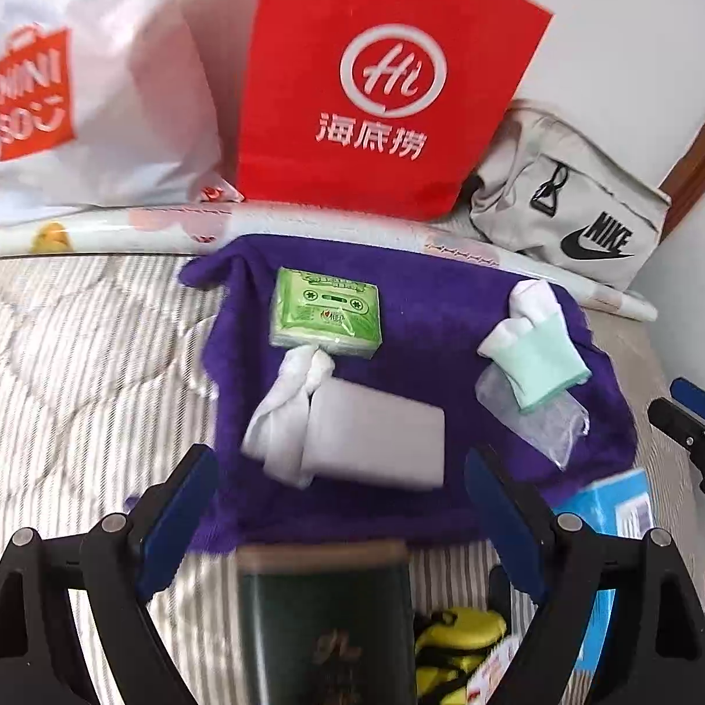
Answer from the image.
- Which one is closer up, the purple towel @ column 425, row 310 or the white sock @ column 285, row 409?
- The white sock.
- Compute the depth of the white block @ column 378, row 438 in camera coordinates.
- Approximately 7.5 inches.
- So which is further, the grey Nike bag @ column 570, row 200 or the mint-and-white glove @ column 535, row 351?
- The grey Nike bag.
- Between the dark green box @ column 326, row 624 and the red paper bag @ column 384, row 83, what's closest to the camera?
- The dark green box.
- What's the range from the camera to the green tissue pack @ column 327, row 316?
- Approximately 9.3 inches.
